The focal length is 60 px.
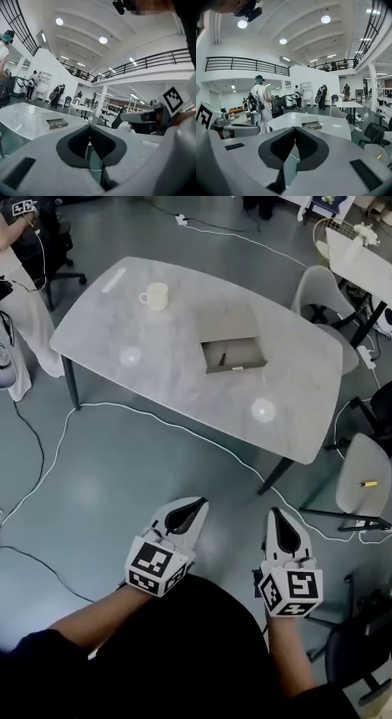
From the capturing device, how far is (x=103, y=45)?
449.8 centimetres

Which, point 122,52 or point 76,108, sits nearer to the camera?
point 76,108

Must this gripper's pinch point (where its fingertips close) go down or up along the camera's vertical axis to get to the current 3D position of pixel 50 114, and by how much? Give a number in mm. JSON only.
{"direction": "down", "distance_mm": 168}

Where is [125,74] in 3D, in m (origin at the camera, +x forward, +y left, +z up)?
(2.769, -1.421, 1.166)

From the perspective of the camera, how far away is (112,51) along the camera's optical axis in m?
4.830

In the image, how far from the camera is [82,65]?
808.6cm

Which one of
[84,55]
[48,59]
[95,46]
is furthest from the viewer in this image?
[84,55]

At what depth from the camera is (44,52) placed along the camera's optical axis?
232.6 centimetres

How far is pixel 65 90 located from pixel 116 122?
3.782 m

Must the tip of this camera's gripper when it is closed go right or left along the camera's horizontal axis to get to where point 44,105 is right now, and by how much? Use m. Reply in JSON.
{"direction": "left", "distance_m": 2.843}

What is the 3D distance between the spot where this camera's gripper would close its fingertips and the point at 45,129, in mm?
595

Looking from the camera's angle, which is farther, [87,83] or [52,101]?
[87,83]

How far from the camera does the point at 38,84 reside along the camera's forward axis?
2.519m

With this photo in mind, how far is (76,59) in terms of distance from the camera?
7.129 metres

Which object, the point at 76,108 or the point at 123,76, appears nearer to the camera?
the point at 76,108

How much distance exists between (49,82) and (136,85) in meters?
5.658

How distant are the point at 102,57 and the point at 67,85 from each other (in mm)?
5430

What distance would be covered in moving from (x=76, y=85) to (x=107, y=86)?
2343mm

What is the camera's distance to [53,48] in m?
4.012

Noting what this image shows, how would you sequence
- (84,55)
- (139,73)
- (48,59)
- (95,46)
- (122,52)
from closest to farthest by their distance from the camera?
(139,73), (48,59), (122,52), (95,46), (84,55)

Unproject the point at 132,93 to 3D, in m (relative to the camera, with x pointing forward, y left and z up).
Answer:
(4.123, -2.607, 0.288)

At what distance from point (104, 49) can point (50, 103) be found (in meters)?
6.835

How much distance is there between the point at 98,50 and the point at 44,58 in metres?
5.246

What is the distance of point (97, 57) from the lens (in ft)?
20.516

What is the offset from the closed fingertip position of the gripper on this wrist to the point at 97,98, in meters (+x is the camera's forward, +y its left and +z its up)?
(6.578, 0.009, 0.029)

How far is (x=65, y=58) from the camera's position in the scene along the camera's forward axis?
6463 millimetres

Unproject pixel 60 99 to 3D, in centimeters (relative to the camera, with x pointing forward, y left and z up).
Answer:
(350.7, 260.8, -15.9)
